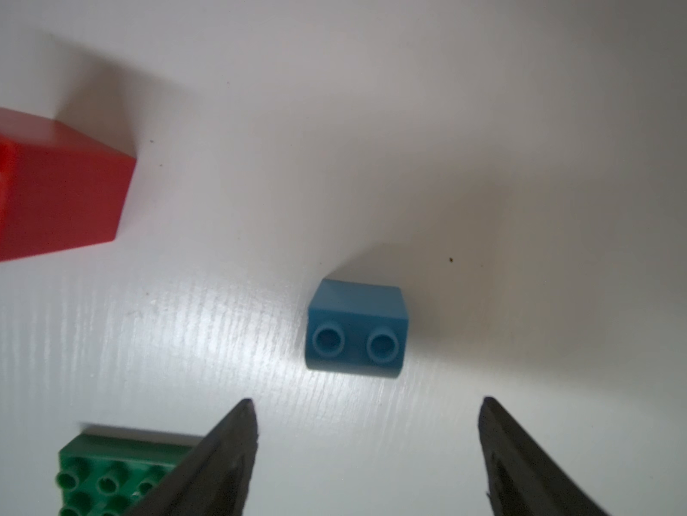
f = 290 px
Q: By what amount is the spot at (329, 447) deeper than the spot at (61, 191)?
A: 3.8 centimetres.
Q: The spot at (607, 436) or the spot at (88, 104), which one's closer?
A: The spot at (88, 104).
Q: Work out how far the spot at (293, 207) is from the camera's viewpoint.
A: 11.0 centimetres.
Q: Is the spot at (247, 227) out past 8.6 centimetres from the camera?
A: Yes.
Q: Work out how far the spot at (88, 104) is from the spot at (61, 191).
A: 3.4 centimetres.
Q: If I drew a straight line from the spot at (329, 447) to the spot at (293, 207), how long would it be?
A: 9.9 centimetres.
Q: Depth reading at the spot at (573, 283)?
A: 11.4 centimetres.
